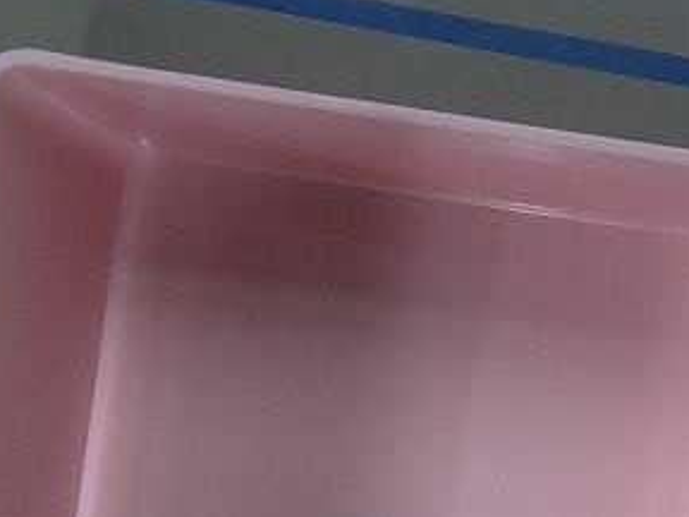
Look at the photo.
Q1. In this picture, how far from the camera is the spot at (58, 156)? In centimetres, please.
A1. 36.2 cm

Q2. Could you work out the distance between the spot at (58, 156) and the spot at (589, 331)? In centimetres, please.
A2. 18.8 cm

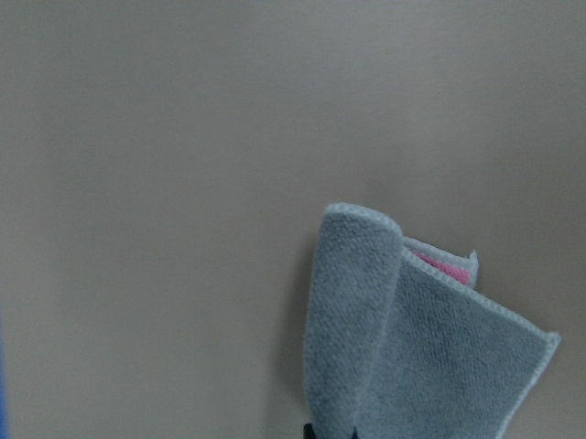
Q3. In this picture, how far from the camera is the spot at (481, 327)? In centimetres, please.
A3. 19.4 cm

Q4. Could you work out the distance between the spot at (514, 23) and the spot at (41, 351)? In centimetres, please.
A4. 26.8 cm

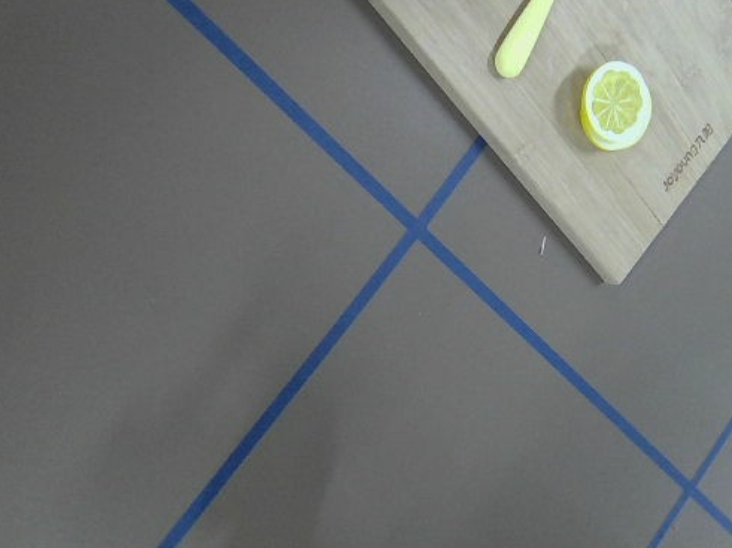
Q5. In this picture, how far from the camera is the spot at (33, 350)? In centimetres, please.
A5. 40.6 cm

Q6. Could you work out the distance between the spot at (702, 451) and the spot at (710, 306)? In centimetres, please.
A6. 14.3 cm

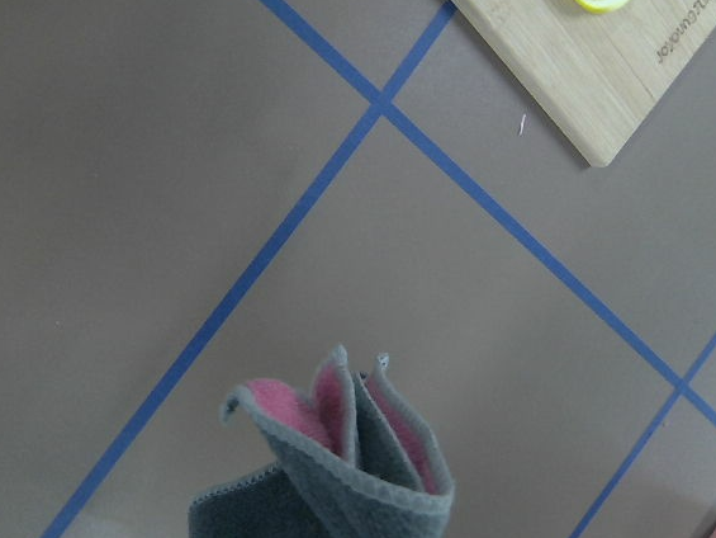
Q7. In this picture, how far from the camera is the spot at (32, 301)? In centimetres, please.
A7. 34.0 cm

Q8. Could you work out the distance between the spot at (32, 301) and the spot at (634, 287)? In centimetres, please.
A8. 45.4 cm

